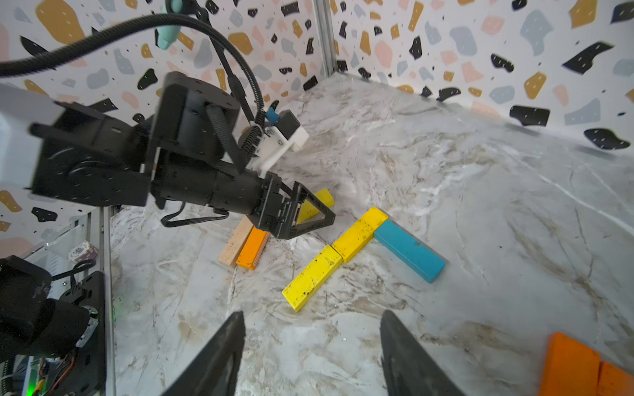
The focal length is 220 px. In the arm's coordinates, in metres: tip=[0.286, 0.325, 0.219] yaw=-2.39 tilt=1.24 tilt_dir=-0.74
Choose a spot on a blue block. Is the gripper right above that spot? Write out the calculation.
Blue block: pixel (410, 253)
Going straight down, the gripper lands at: (353, 384)
Error right in the image ≈ 0.089 m
Error up in the image ≈ 0.123 m
Image right, in the arm's axes = (cos(yaw), sin(yaw)) = (cos(-2.39), sin(-2.39)) = (-0.731, -0.683)
Image up, in the arm's axes = (-sin(yaw), cos(yaw)) = (0.683, -0.731)
Move = error right · image right + error up · image up = 0.089 · (-0.731, -0.683) + 0.123 · (0.683, -0.731) = (0.019, -0.151) m
Goal = tip + move = (0.286, 0.325) + (0.019, -0.151) = (0.305, 0.174) m
Length of the move = √(0.019² + (-0.151)²) = 0.152 m
Lined up (within 0.02 m)? 0.152 ≥ 0.02, so no
